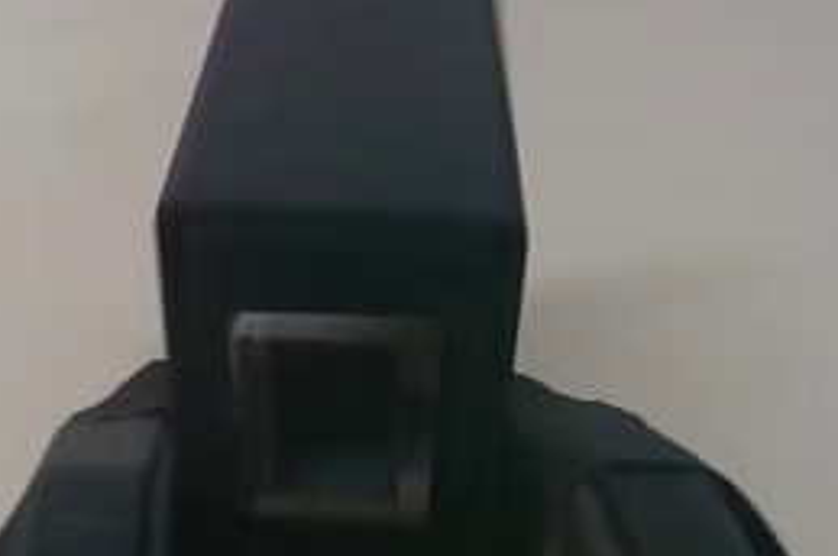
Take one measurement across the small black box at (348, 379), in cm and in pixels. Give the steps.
Actual size ≈ 1.9 cm
Opposite edges: (173, 379), (506, 379)
Size in the image = 506 - 173 = 333 px
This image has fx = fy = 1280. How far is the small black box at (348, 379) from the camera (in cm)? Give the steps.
Depth = focal length · actual size / size in the image = 1280 · 1.9 / 333 = 7.3 cm
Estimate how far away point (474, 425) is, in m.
0.07
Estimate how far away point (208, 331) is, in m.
0.07
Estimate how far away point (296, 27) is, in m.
0.09
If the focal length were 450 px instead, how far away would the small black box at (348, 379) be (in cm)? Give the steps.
Depth = focal length · actual size / size in the image = 450 · 1.9 / 333 = 2.6 cm
